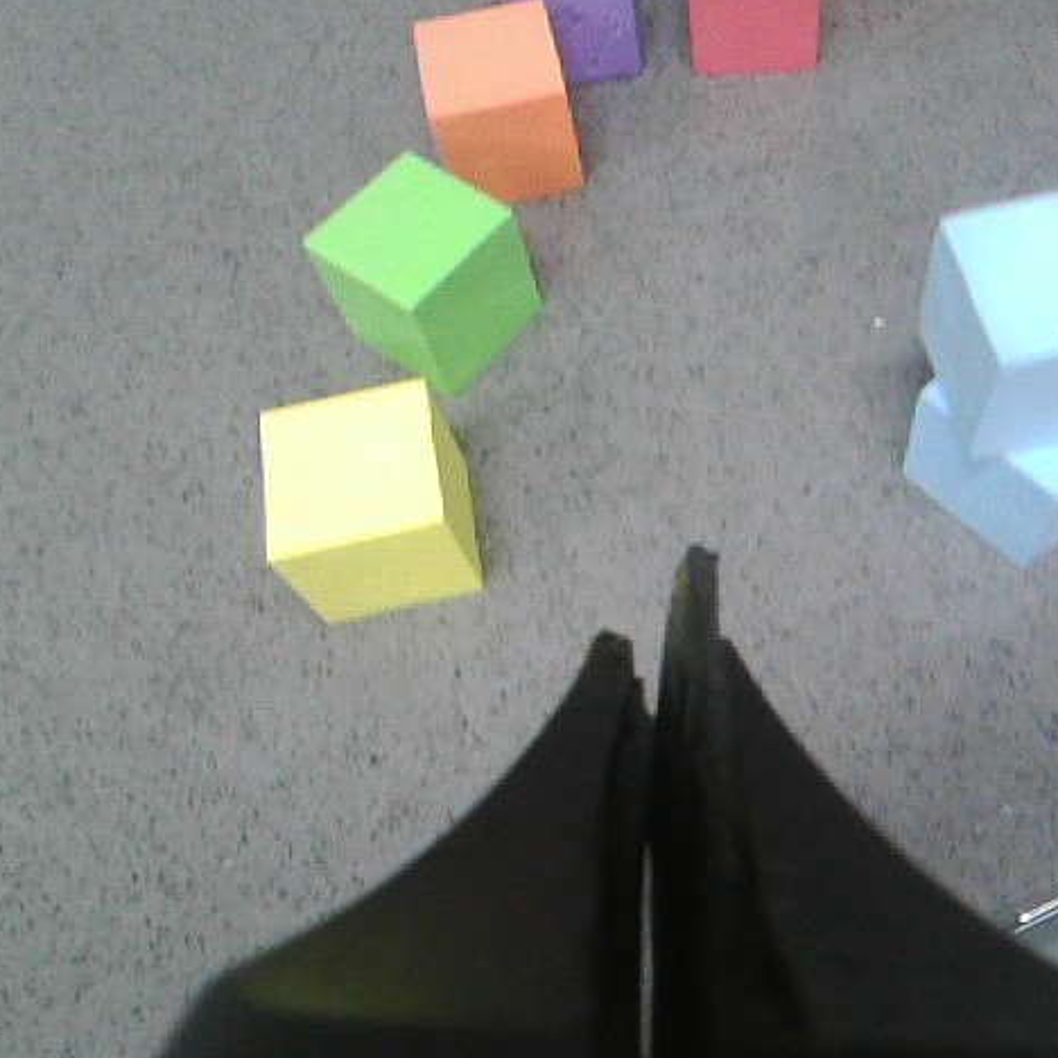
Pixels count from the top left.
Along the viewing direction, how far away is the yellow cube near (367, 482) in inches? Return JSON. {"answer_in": 15.0}
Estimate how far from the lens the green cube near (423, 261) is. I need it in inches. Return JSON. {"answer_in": 16.8}
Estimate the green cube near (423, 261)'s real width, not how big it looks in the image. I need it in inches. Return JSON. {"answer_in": 3.3}
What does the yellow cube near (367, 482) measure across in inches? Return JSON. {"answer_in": 2.8}
